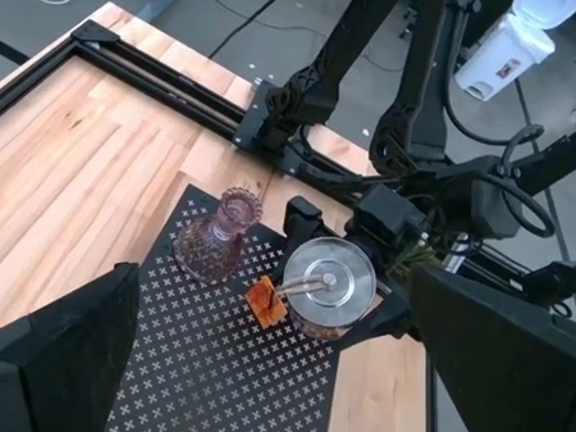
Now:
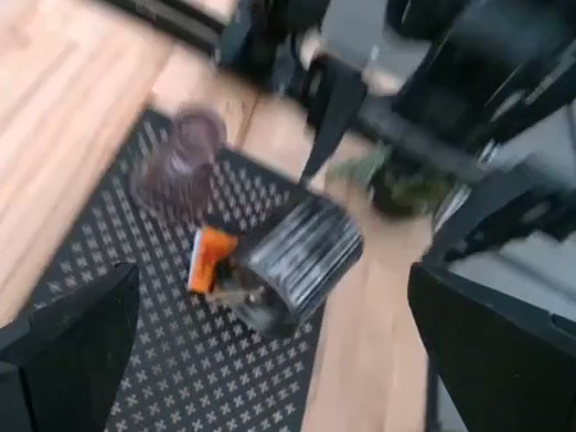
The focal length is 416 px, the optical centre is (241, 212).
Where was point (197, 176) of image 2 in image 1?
[232, 245]
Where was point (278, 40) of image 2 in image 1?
[291, 128]
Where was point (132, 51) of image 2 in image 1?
[165, 134]
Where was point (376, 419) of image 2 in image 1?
out of view
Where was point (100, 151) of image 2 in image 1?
[137, 220]
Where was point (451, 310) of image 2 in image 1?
on the gripper
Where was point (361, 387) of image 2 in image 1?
out of view
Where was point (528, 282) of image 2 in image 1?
hidden
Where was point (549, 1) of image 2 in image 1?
moved
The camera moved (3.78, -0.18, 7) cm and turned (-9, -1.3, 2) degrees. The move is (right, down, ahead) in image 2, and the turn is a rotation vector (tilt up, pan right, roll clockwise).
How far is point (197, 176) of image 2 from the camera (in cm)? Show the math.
In image 1: (232, 245)
Lens distortion: small
Without the rotation = (232, 245) rotated by (9, 1.3, -2) degrees = (241, 180)
Parallax in x = 241 - 197 = 44 px
Pixels from centre = 241 - 241 = 0 px
Depth = (focal length * move right - pixels from centre * move ahead) / parallax = (416 * 3.78 - 0 * 7) / 44 = (1572.48 - 0) / 44 = 1572.48 / 44 = 35.7 cm
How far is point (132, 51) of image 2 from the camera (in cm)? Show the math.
In image 1: (165, 134)
Lens distortion: small
Without the rotation = (165, 134) rotated by (9, 1.3, -2) degrees = (168, 67)
Parallax in x = 168 - 132 = 36 px
Pixels from centre = 168 - 241 = -73 px
Depth = (focal length * move right - pixels from centre * move ahead) / parallax = (416 * 3.78 - (-73) * 7) / 36 = (1572.48 - (-511)) / 36 = 2083.48 / 36 = 57.9 cm
